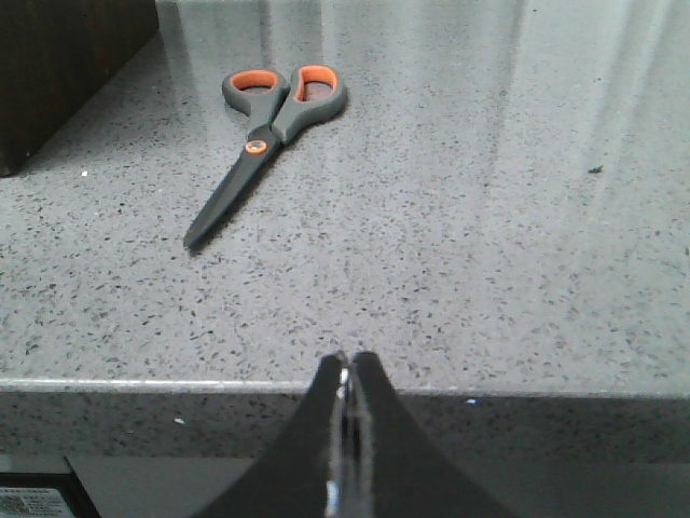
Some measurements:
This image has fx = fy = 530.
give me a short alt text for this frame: Scissors on a stone-look surface
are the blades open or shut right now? The blades are shut.
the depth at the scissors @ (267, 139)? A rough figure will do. The camera is 280 mm from the scissors @ (267, 139).
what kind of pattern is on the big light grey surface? fine dark speckles
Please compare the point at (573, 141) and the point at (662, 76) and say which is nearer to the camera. The point at (573, 141) is nearer.
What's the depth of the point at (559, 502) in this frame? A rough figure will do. That's 180 mm.
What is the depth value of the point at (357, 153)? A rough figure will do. I'd estimate 286 mm.
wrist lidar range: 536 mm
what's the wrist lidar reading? 536 mm
